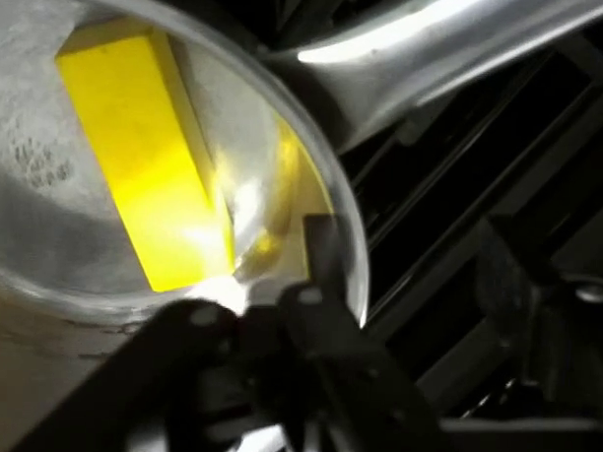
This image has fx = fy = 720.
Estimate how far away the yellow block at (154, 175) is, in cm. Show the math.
True span ~ 8.3 cm
Edge pixels: (104, 23), (191, 285)
Span in pixels = sqrt((191 - 104)**2 + (285 - 23)**2) = 276 px
Depth = focal length * true span / span in pixels = 720 * 8.3 / 276 = 21.7 cm
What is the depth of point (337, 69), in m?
0.155
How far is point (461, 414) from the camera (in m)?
0.322
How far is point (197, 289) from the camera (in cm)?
23.9
